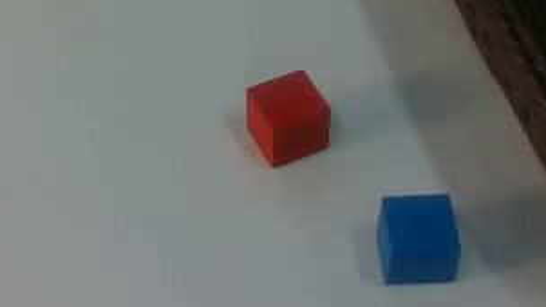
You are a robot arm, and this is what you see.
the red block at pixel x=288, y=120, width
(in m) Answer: I'd estimate 0.041 m.
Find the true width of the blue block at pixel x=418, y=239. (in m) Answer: The blue block at pixel x=418, y=239: about 0.034 m.
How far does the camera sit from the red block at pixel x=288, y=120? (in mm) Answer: The red block at pixel x=288, y=120 sits about 494 mm away.
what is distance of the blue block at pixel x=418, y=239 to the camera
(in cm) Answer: Close to 45.1 cm.
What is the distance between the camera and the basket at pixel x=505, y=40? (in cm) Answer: Approximately 47.0 cm.
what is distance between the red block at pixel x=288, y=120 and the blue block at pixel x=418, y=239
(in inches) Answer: Best guess: 3.3 in.
